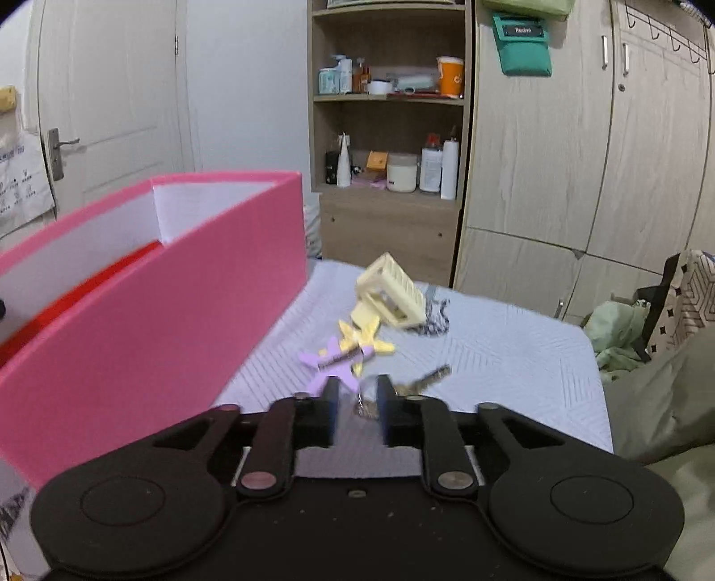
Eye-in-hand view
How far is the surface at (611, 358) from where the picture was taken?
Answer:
732 millimetres
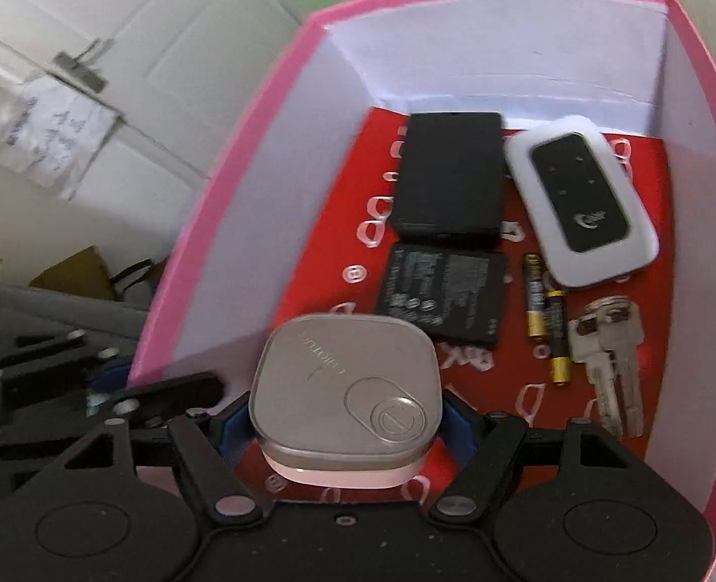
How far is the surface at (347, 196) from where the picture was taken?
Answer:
214 millimetres
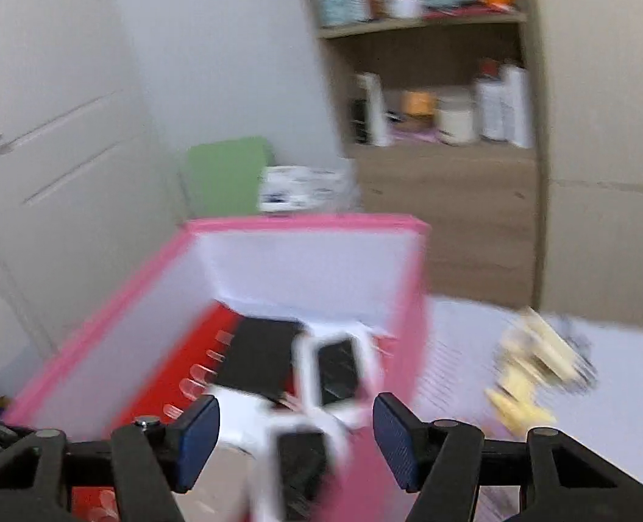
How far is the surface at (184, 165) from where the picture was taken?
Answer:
1730 millimetres
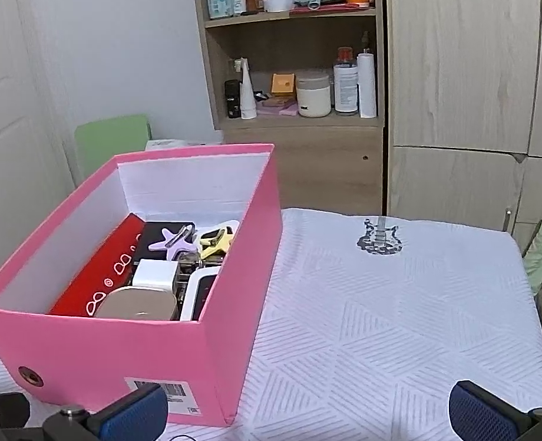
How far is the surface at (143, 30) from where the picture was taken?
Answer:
1483 millimetres
